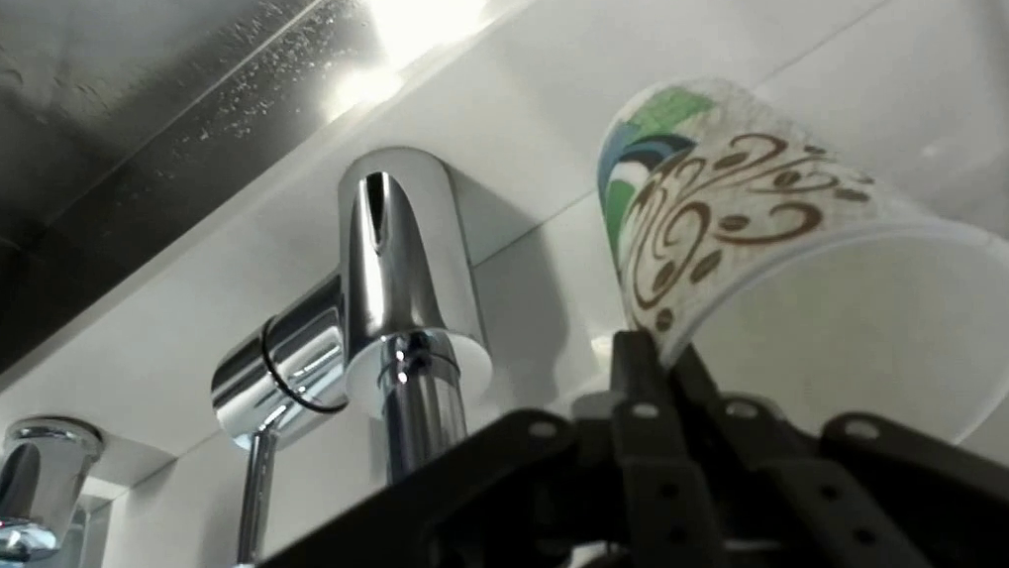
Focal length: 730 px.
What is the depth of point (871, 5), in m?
0.311
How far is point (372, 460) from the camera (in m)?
0.337
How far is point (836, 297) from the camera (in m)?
0.192
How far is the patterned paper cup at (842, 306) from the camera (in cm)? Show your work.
True span ≈ 12.1 cm
Endpoints: (600, 166), (1001, 398)
Span in pixels = sqrt((1001 - 600)^2 + (398 - 166)^2) = 463 px
Distance from the camera = focal length * true span / span in pixels = 730 * 12.1 / 463 = 19.1 cm
